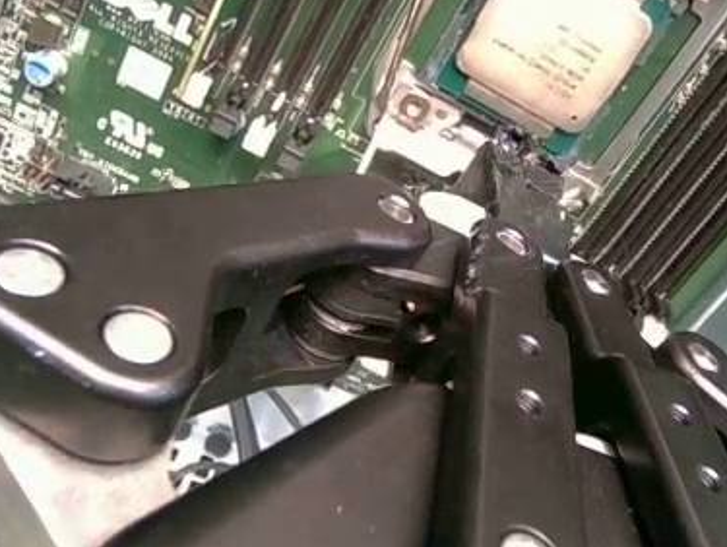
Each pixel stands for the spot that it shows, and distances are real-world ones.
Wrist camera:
Prompt: Report the point-to-point distance between pixel (474, 503) and pixel (380, 160).
Response: 16.2 centimeters

Prompt: I'd like the distance from the camera to pixel (51, 206).
Response: 8.2 centimeters

Prompt: Measure the straight-line distance from pixel (466, 278) to pixel (691, 220).
Response: 14.6 centimeters

Prompt: Could you estimate how far pixel (691, 220) is from the camera?
Response: 22.7 centimeters

